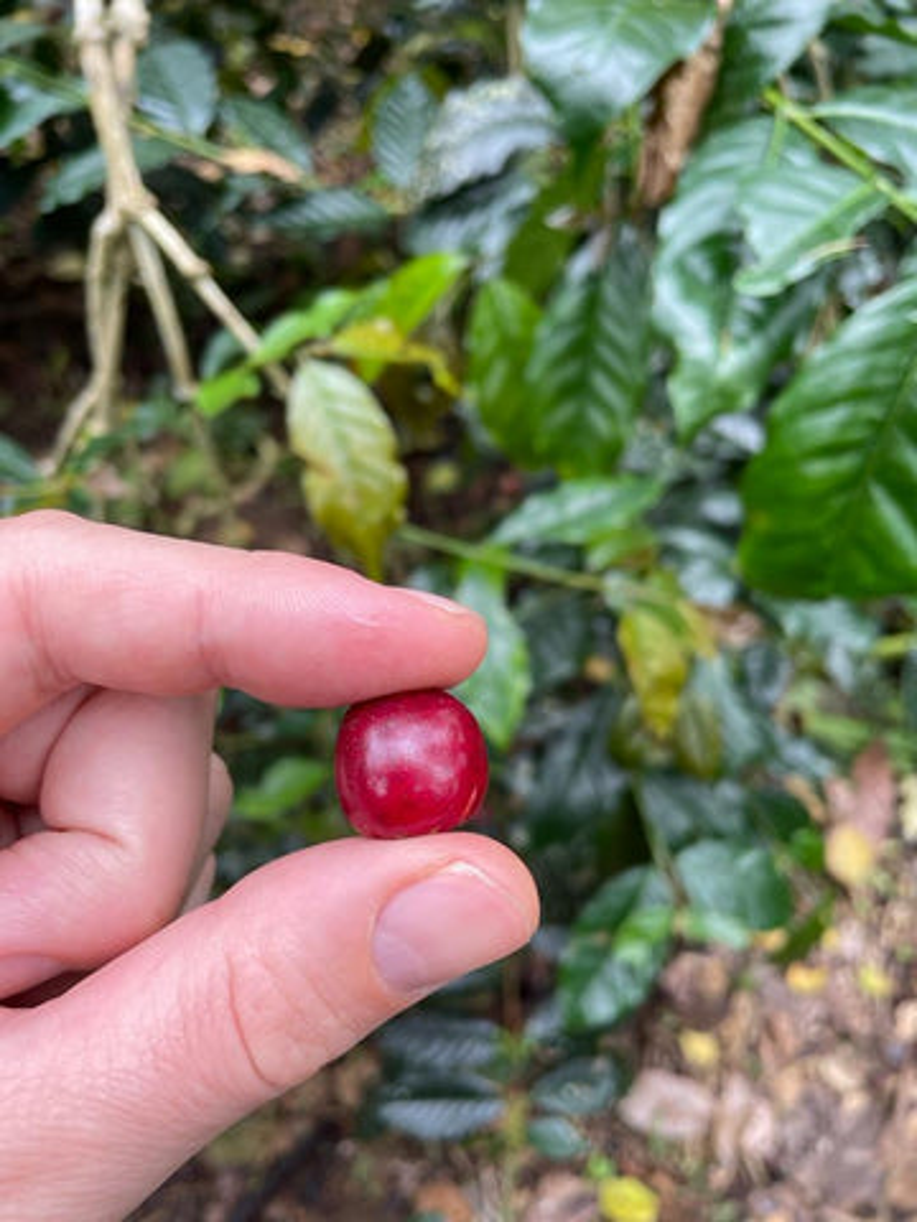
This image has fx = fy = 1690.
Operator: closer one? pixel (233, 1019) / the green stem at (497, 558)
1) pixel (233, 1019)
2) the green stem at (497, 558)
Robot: 1
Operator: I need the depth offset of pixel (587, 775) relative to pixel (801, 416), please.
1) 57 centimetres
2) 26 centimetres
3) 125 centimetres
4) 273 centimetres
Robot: 2
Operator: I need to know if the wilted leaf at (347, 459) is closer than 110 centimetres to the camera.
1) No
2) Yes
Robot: 2
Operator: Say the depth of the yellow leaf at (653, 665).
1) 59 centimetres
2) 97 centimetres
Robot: 1
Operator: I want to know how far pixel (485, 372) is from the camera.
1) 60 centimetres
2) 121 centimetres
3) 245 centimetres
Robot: 1
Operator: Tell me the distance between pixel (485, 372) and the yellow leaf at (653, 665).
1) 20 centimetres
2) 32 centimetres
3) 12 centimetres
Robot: 3
